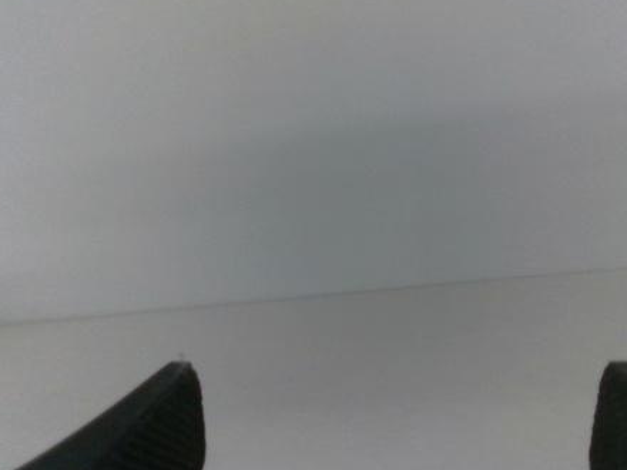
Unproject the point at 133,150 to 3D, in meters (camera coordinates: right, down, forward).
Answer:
(-0.176, -0.083, 0.649)

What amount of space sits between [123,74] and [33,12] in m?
0.093

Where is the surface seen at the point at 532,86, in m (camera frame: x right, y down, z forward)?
(0.190, -0.129, 0.551)

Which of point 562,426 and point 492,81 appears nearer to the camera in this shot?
point 562,426

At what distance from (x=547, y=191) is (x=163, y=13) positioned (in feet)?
1.259

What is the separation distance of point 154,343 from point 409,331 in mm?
257

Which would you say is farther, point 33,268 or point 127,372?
point 33,268

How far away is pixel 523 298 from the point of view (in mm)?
597

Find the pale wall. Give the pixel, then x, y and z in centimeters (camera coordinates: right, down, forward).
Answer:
[365,126], at (4.8, -10.1, 59.4)

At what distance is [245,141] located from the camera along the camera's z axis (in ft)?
2.044

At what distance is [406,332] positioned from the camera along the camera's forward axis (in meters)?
0.584

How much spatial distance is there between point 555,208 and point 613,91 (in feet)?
0.383

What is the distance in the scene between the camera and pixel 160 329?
0.679 metres

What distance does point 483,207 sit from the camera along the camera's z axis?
61.0 centimetres

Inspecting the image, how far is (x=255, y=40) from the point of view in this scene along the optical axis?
57.7 centimetres

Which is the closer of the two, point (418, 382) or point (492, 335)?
point (418, 382)

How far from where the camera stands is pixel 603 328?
0.532m

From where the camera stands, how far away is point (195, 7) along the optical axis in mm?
574
